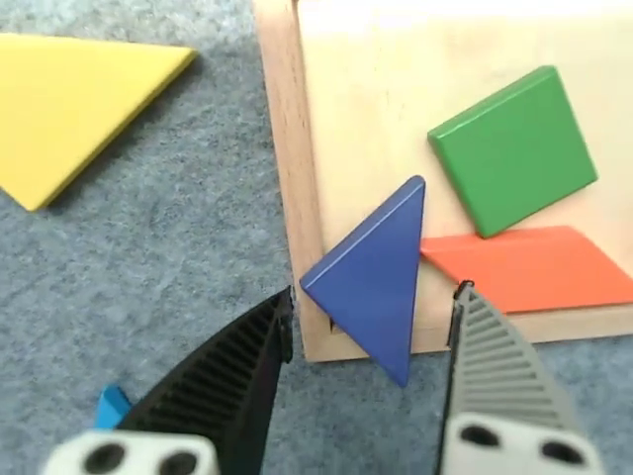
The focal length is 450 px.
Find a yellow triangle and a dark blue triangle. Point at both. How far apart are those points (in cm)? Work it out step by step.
Yellow triangle: pixel (70, 94), depth ≈ 11.8 cm
Dark blue triangle: pixel (376, 277), depth ≈ 13.0 cm
Gap in the image plane ≈ 9.6 cm
Depth gap = 13.0 - 11.8 = 1.2 cm
Distance = √(gap in the image plane² + depth gap²) = √(9.6² + 1.2²) = 9.7 cm
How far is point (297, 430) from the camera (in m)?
0.170
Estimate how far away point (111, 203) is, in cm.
13.8
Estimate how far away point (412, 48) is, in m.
0.120
